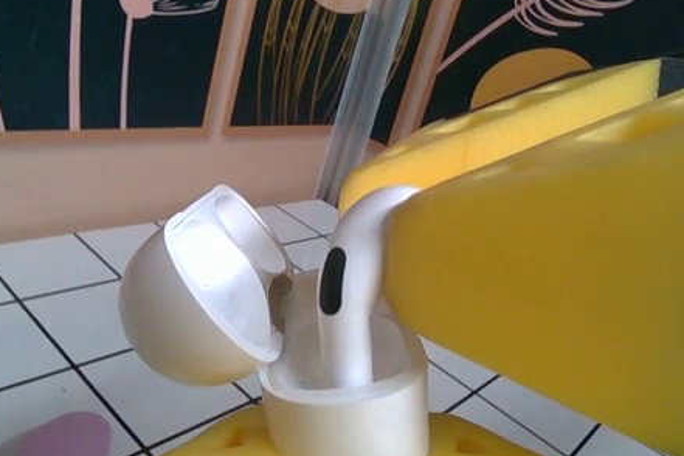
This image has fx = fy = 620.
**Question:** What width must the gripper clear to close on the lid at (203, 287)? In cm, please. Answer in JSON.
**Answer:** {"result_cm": 1.9}

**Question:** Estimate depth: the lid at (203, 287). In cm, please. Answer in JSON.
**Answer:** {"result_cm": 6.9}

